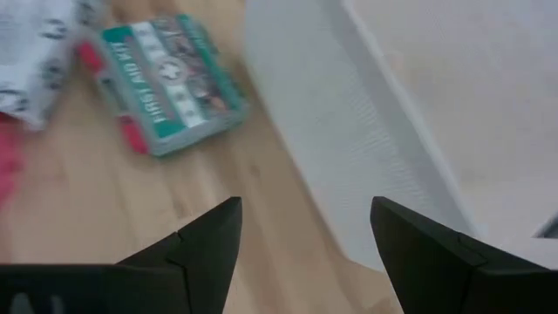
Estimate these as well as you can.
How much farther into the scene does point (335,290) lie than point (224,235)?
274 mm.
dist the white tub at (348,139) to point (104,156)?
250 mm.
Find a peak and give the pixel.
I can't tell, because I don't see any peak.
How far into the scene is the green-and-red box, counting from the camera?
294 mm.
